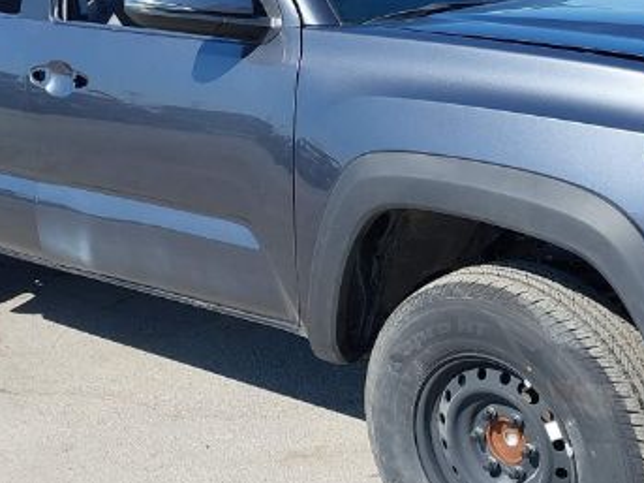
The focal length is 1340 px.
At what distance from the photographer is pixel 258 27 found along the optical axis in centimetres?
366

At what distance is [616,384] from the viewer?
297cm

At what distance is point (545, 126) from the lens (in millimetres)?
3009

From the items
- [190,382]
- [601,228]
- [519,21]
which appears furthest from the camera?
[190,382]

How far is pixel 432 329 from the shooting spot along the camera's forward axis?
10.8 feet

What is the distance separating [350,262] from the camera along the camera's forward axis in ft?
11.4

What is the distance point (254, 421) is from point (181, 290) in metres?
0.71

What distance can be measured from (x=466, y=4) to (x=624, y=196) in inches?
43.9

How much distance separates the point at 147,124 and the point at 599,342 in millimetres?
1588

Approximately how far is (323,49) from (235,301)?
0.82 metres

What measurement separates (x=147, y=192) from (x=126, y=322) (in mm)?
1717

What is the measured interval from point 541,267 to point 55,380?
8.03ft

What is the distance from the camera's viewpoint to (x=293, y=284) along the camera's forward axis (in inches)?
146

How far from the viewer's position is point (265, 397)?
4.78 meters

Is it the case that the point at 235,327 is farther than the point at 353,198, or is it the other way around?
the point at 235,327

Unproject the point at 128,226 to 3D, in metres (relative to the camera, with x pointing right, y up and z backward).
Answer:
(-0.59, 0.05, -4.13)

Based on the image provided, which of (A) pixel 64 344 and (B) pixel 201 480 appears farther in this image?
(A) pixel 64 344

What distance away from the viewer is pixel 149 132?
3947 mm

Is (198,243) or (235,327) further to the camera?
(235,327)

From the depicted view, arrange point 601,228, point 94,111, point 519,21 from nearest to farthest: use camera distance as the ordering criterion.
point 601,228
point 519,21
point 94,111

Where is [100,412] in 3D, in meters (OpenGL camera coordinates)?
(-0.77, -0.60, -4.77)

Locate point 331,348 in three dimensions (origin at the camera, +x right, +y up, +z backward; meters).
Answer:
(0.03, -0.29, -3.65)

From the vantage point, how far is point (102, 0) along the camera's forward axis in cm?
442
